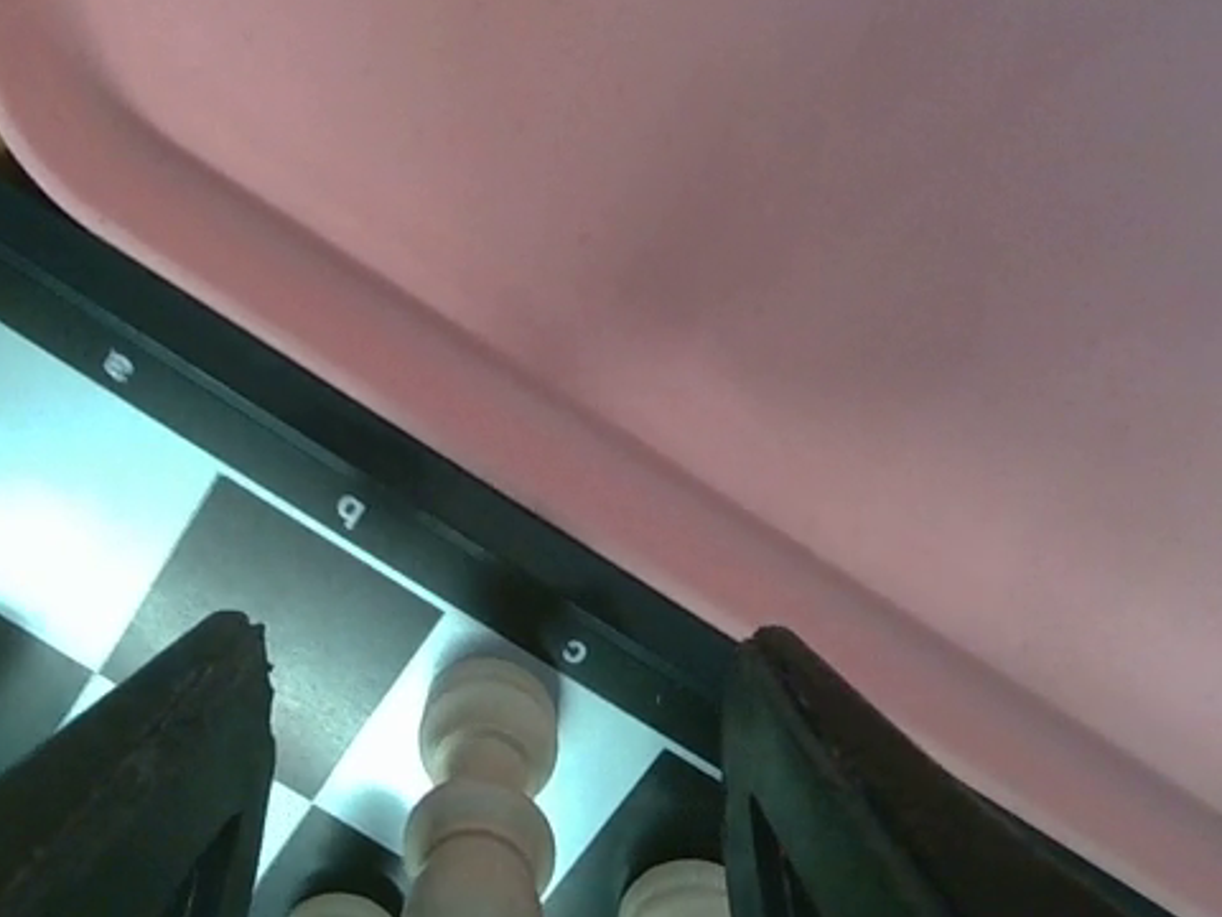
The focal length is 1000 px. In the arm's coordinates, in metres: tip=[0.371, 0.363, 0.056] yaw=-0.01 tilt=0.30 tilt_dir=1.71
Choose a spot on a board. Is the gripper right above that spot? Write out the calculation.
Board: at (11, 390)
Going straight down, the gripper lands at: (516, 581)
Offset right in the image ≈ -0.060 m
Offset up in the image ≈ 0.022 m
Image right, in the arm's axes = (cos(yaw), sin(yaw)) = (cos(-0.01), sin(-0.01)) = (1.000, -0.010)
Image up, in the arm's axes = (-sin(yaw), cos(yaw)) = (0.010, 1.000)
Move = offset right × image right + offset up × image up = -0.060 × (1.000, -0.010) + 0.022 × (0.010, 1.000) = (-0.060, 0.023) m
New position = tip + move = (0.371, 0.363) + (-0.060, 0.023) = (0.311, 0.386) m
Distance to move = √((-0.060)² + 0.023²) = 0.064 m
Lined up (within 0.02 m)? 0.064 ≥ 0.02, so no
